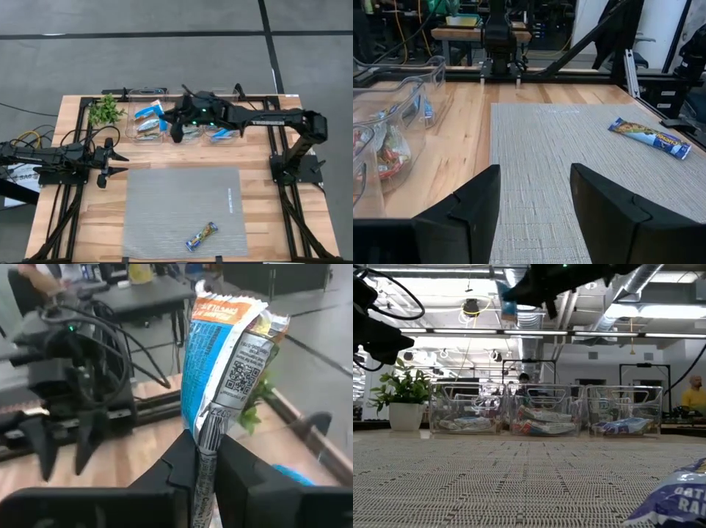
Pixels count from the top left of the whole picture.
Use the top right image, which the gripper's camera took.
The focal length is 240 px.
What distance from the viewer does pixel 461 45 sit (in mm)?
2395

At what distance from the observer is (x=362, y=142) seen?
0.219m

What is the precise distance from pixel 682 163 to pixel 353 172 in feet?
1.479

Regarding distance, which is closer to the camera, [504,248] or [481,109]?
[504,248]

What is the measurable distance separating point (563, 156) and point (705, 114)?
158.1cm

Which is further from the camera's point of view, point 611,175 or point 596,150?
point 596,150

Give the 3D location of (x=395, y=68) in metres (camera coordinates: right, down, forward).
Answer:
(-0.420, -0.200, 0.722)

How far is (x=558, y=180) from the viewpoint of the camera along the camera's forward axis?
13.49 inches

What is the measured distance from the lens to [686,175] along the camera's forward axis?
1.234 ft

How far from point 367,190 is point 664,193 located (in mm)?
362

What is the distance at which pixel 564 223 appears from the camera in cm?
27.7

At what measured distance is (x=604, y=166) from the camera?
38.1 centimetres

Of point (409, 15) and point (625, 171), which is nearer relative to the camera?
point (625, 171)

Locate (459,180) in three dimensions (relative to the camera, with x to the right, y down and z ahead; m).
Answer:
(-0.097, 0.068, 0.326)

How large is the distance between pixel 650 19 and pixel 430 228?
373.9 centimetres

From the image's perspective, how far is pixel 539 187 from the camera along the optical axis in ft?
1.072

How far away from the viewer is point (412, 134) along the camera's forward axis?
0.341m
